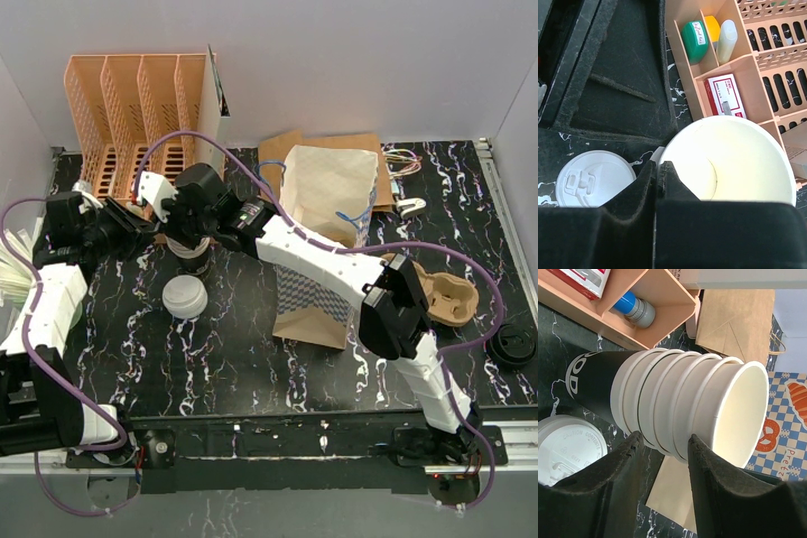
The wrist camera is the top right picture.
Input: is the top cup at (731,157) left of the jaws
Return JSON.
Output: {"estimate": false}
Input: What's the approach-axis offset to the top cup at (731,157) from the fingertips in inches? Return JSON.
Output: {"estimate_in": 1.1}
